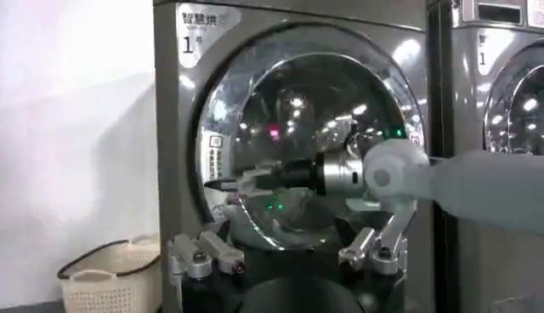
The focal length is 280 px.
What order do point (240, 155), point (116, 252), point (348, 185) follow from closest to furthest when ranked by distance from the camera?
1. point (348, 185)
2. point (240, 155)
3. point (116, 252)

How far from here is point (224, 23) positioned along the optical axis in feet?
1.84

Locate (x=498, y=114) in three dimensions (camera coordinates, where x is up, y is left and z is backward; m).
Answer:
(0.131, -0.645, -0.795)

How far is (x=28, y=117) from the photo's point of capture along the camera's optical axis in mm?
1010

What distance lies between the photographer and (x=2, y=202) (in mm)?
980

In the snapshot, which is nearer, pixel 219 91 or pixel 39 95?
pixel 219 91

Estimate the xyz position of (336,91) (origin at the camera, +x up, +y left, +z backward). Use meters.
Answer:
(0.157, -0.145, -0.642)

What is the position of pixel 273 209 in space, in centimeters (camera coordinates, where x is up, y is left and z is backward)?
(-10.3, -0.1, -58.7)

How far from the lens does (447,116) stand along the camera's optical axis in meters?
0.78

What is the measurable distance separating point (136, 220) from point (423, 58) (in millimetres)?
1166

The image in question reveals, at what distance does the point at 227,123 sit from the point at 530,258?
965 mm

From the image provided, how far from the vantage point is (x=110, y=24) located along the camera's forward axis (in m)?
1.10

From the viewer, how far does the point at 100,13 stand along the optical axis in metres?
1.09

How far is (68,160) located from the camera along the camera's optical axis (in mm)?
1058

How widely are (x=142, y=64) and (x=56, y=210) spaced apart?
25.65 inches

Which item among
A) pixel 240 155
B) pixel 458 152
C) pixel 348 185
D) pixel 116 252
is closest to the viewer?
pixel 348 185

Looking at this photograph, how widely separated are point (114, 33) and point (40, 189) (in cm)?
65.4

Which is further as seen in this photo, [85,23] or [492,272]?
[85,23]

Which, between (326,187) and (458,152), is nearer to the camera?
(326,187)

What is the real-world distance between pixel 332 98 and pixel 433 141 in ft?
1.19

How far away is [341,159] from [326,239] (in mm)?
254

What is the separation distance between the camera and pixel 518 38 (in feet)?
2.63

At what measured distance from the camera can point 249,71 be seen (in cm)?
53.8
